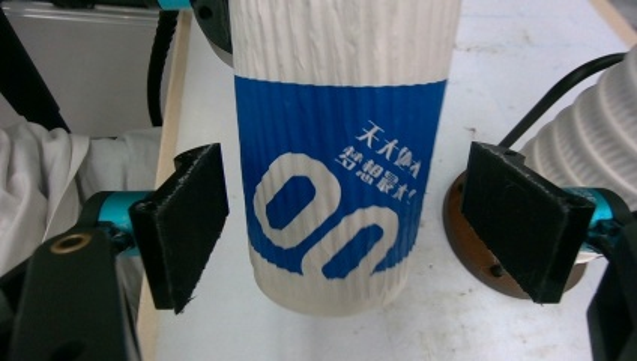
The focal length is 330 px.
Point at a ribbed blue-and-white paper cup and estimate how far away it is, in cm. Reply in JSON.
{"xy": [341, 60], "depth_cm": 8.3}
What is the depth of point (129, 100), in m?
1.054
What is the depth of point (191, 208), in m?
0.083
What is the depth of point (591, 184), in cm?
15.3
